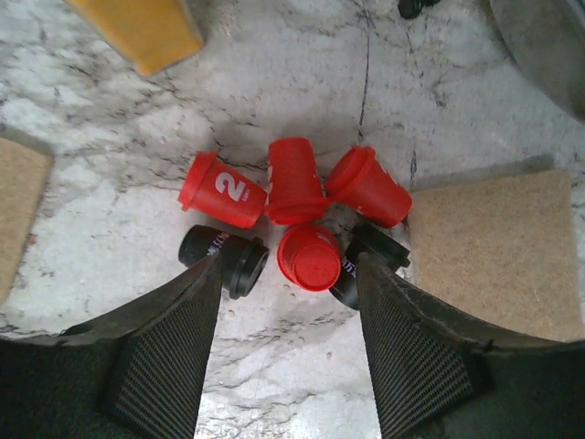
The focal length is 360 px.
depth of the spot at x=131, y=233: 8.4 inches.
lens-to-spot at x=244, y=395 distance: 8.7 inches.
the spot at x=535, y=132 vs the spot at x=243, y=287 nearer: The spot at x=243, y=287.
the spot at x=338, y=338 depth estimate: 8.7 inches.
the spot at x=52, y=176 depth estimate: 8.3 inches.
